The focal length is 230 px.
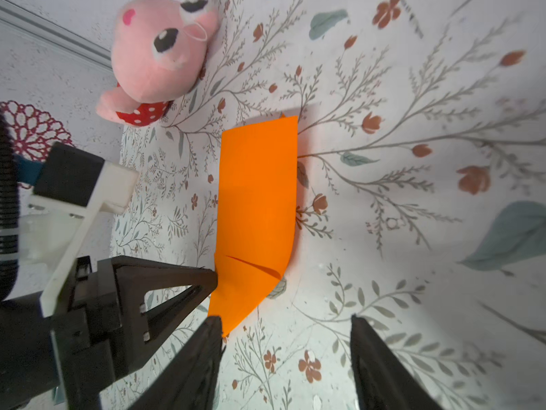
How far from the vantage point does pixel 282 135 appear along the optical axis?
0.17 meters

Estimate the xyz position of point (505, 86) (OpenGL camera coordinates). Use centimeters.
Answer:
(9.5, 4.5, -8.7)

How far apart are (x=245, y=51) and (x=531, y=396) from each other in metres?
0.28

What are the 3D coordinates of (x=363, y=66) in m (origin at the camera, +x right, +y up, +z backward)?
(0.055, 0.078, -0.132)

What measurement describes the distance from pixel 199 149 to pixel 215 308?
16.5cm

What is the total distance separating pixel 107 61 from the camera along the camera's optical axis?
590mm

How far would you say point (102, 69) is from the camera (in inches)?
23.78

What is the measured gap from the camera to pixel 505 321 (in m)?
0.08

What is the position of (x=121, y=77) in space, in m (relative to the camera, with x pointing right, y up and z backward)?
(-0.161, 0.128, -0.253)

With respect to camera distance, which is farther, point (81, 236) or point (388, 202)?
point (81, 236)

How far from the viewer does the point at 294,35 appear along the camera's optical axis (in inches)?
6.97

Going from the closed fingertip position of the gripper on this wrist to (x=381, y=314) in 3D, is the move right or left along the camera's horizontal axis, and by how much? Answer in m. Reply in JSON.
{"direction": "right", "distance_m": 0.051}

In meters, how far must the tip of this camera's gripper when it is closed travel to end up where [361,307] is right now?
0.05

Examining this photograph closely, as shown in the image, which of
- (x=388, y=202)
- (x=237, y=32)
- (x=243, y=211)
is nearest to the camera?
(x=388, y=202)

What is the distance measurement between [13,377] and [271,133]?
0.20 m

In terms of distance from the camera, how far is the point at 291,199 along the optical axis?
0.16 meters

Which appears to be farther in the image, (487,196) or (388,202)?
(388,202)

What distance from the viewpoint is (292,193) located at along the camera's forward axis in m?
0.16

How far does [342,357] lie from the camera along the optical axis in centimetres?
12.7

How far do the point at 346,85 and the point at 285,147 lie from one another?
55mm

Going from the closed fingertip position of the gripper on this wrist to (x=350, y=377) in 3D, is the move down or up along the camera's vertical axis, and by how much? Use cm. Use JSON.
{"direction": "down", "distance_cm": 3.9}

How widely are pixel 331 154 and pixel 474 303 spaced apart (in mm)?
98

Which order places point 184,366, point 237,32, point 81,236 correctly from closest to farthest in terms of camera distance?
1. point 184,366
2. point 81,236
3. point 237,32

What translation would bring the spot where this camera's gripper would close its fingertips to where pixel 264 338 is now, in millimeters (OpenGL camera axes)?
(-11, -44, -77)

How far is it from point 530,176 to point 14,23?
82.3 centimetres

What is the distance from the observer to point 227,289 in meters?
0.20
